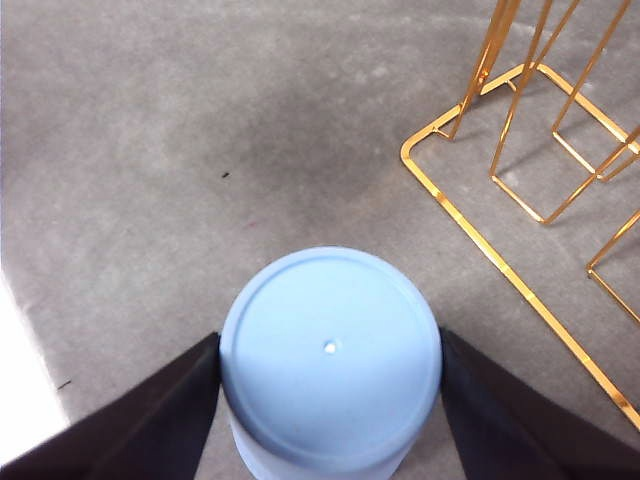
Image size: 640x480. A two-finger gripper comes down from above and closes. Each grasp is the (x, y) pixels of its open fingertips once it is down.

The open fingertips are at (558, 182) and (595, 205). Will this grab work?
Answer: Yes

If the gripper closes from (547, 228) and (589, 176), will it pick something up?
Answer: No

